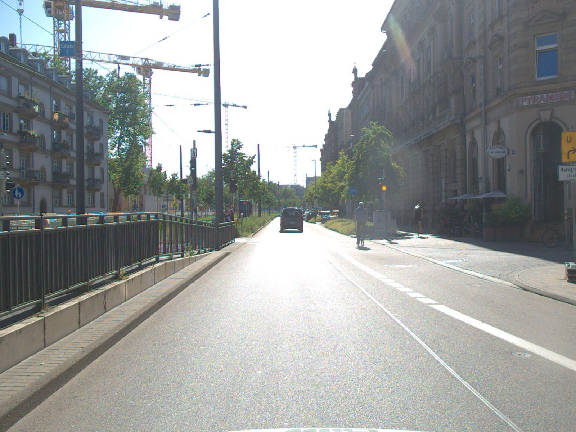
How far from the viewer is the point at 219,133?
2425cm

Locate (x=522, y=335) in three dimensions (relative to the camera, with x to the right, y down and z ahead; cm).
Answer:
(292, 142, 717)

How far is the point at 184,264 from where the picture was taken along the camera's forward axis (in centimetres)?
1387

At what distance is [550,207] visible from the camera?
3135cm

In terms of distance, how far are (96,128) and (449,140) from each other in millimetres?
52396

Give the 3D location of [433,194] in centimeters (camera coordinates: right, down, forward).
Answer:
(1032, -143, 4104)

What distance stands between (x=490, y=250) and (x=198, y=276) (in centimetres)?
1180

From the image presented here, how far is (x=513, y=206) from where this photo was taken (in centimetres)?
2508

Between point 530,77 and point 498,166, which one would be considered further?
point 498,166

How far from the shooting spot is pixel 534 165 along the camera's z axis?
25756 mm

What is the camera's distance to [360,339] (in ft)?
22.8

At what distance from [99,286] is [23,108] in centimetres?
5304

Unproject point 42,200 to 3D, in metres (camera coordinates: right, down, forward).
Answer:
(-25.27, -1.54, 60.50)

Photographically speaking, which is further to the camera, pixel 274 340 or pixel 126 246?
pixel 126 246

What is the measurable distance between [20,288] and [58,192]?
6356 cm

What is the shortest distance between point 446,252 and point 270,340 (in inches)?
567

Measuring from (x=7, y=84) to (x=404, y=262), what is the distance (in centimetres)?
4869

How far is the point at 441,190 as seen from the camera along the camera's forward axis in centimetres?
4045

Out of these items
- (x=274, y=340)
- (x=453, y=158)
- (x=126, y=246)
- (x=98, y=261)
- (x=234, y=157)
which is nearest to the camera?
(x=274, y=340)

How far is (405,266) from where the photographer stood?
50.5ft

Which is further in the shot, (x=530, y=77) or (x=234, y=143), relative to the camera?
(x=234, y=143)

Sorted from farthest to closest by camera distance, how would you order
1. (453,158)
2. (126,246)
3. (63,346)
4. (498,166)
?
(453,158) > (498,166) > (126,246) > (63,346)

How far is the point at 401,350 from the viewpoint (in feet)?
20.9
